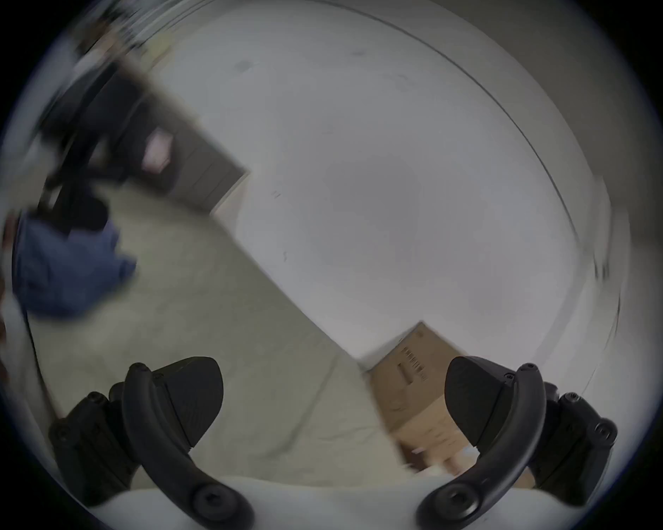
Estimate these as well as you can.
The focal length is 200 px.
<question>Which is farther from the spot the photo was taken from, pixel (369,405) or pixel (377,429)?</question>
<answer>Pixel (369,405)</answer>
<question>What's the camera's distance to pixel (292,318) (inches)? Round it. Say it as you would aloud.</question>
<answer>Thirty-eight inches</answer>
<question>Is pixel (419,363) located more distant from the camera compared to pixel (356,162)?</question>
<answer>No</answer>
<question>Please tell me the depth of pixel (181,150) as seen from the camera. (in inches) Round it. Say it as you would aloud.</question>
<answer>Twenty-four inches</answer>
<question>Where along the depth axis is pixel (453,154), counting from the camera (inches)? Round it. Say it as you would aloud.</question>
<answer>Forty-four inches</answer>
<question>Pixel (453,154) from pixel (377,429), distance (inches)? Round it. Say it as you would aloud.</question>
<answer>Sixty-seven inches</answer>
